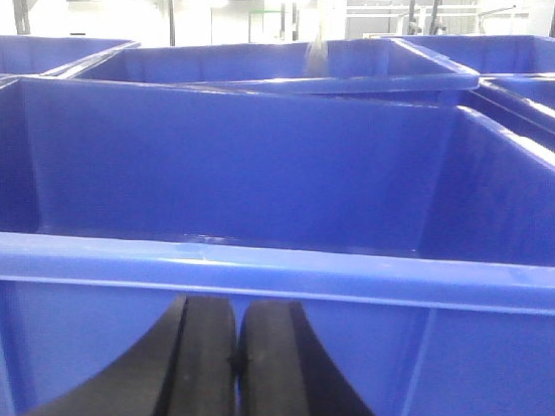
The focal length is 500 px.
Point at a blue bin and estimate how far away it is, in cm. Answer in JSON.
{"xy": [377, 64], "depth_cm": 83.2}
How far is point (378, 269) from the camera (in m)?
0.22
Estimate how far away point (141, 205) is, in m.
0.55
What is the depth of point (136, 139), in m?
0.53
